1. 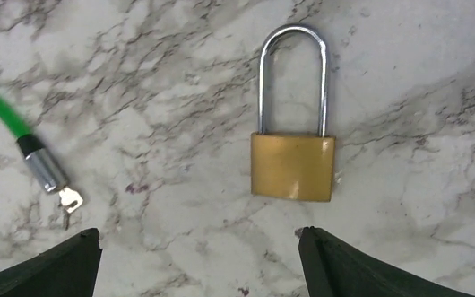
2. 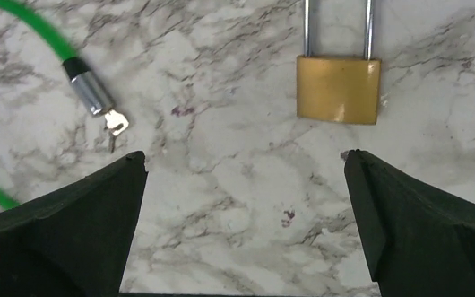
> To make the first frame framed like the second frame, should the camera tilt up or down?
down
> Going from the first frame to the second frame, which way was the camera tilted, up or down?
down
